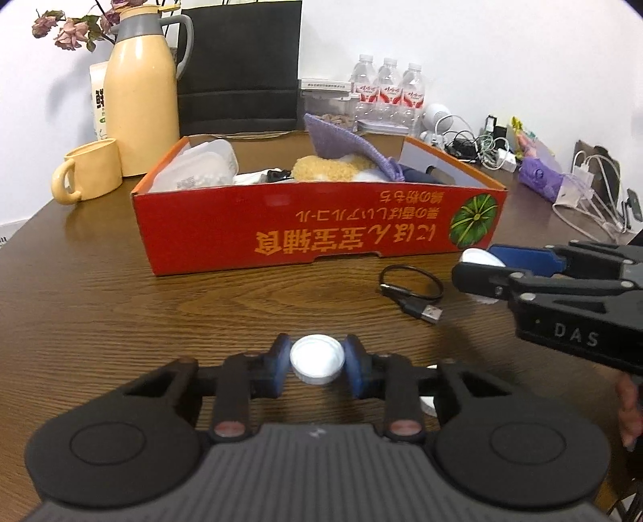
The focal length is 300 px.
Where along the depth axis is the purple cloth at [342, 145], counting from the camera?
Somewhere near 0.298m.
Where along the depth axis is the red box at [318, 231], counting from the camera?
Somewhere near 0.224m.
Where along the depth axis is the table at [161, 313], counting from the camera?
Somewhere near 0.186m.
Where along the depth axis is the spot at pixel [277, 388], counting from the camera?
Somewhere near 0.101m.
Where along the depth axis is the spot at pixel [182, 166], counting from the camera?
Somewhere near 0.222m.
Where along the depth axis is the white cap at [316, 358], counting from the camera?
Somewhere near 0.147m.
